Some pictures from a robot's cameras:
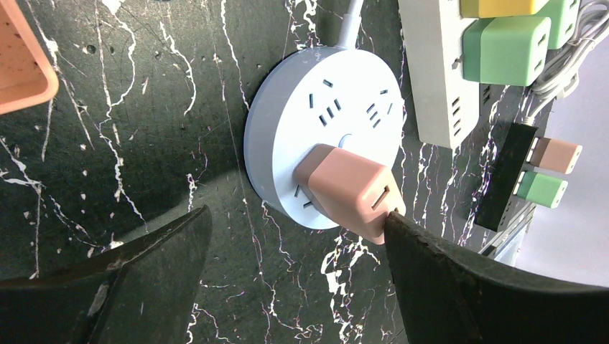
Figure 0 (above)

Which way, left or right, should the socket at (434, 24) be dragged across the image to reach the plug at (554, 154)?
right

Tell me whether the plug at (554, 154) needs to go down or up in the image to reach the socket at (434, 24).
up

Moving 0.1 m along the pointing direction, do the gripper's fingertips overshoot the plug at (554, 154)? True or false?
false

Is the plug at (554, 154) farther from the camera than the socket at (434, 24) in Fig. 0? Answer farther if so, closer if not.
farther

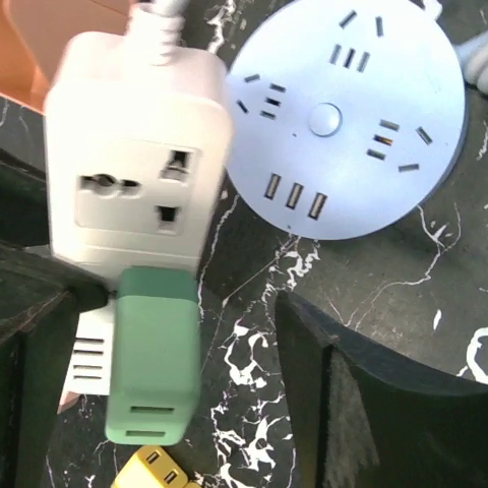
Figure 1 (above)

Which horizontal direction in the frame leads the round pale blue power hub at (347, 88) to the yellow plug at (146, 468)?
left

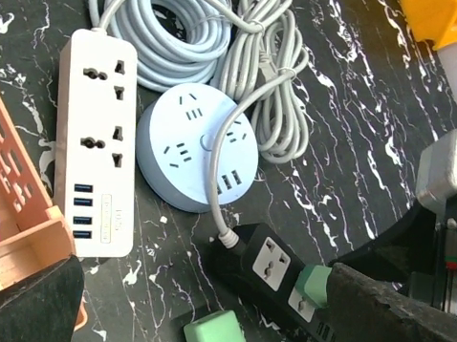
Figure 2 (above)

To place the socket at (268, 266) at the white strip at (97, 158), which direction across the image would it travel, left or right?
left

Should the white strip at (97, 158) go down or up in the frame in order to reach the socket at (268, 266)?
down

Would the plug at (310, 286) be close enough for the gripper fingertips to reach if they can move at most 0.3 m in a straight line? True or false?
true

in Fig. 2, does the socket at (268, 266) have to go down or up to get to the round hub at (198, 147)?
up

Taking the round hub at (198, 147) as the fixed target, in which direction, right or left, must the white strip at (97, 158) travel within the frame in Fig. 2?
right

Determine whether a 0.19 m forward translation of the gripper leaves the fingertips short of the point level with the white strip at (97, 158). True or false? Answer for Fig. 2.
false

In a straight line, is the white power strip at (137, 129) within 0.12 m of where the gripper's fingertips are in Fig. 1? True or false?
true

